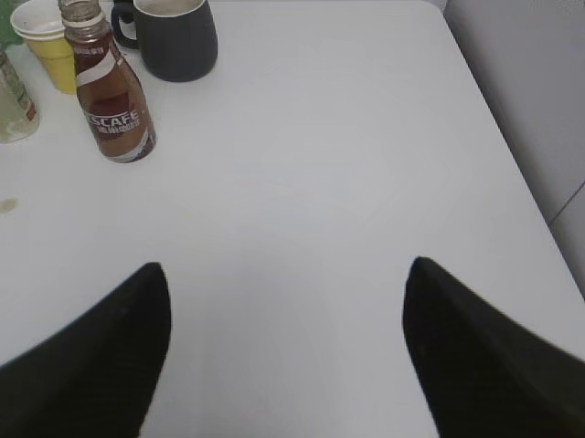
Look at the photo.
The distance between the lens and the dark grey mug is 18.9 inches.
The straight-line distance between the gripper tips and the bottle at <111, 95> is 12.7 inches.
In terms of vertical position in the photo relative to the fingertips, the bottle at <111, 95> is further up.
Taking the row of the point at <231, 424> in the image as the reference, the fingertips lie above it.
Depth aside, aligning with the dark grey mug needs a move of 4.5 inches left and 1.3 inches up.
